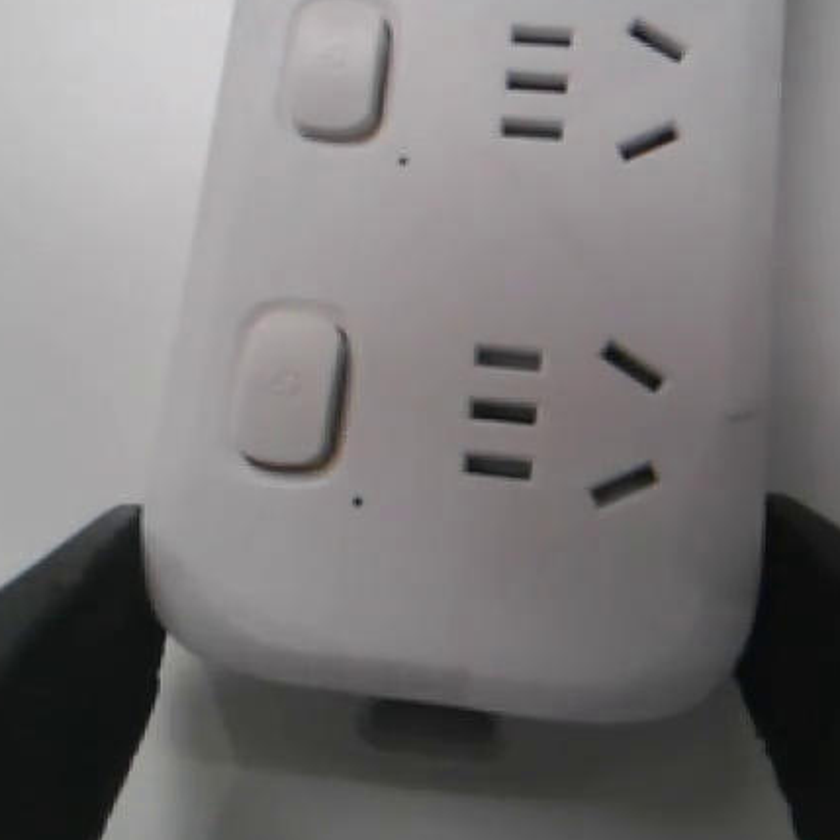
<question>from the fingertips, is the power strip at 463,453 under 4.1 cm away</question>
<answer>yes</answer>
